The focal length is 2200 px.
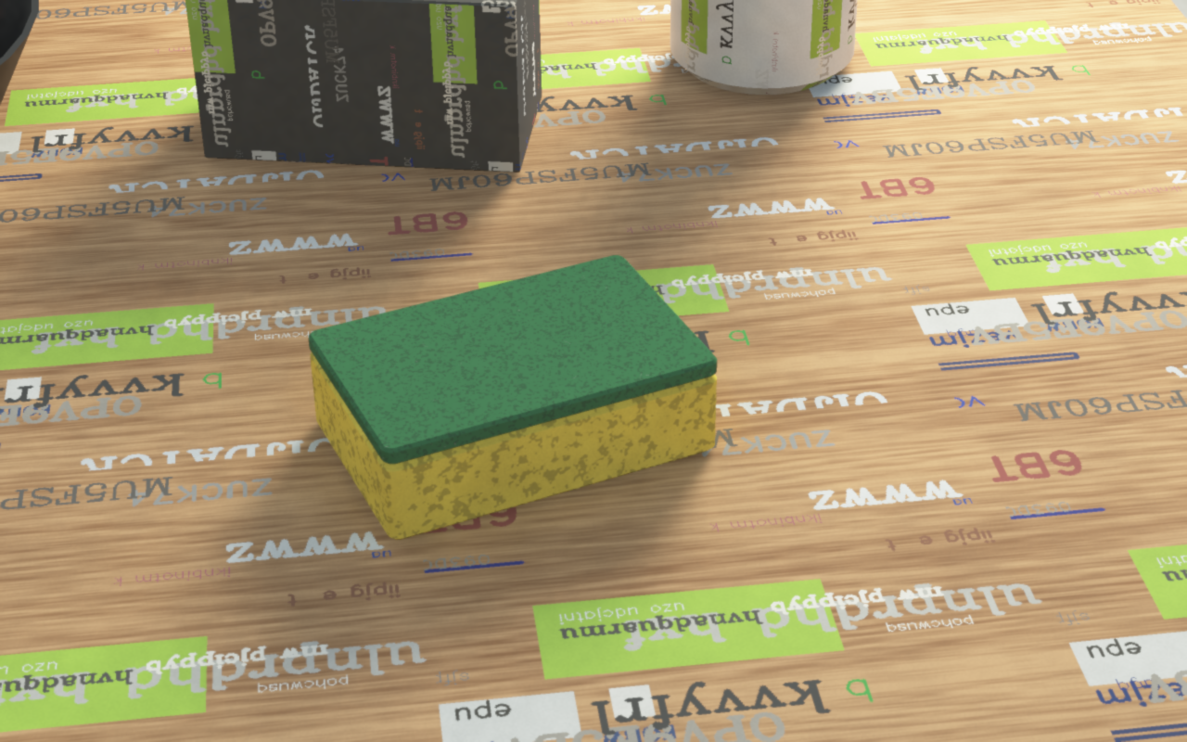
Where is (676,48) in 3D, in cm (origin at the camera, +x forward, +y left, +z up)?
(92.8, -3.5, 13.6)

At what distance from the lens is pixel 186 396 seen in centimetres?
73.9

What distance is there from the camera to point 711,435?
0.706 m

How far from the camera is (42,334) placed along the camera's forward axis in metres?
0.772

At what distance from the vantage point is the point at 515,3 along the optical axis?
0.826 m

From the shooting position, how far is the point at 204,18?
84.1 cm

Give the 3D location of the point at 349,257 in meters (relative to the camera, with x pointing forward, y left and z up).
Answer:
(0.813, 0.090, 0.042)

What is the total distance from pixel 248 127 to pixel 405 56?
0.073m

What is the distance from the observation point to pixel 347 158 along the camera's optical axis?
86.9cm

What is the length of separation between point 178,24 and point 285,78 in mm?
149

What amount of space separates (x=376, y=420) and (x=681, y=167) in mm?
245

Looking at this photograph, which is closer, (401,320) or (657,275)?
(401,320)

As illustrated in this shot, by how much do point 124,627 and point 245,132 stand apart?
28.2 cm

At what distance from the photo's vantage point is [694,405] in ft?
2.282

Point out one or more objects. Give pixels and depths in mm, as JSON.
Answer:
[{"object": "sponge", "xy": [511, 393], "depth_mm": 676}]

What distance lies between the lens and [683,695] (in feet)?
2.021

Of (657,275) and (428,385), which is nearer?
(428,385)

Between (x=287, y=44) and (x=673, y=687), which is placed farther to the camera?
(x=287, y=44)
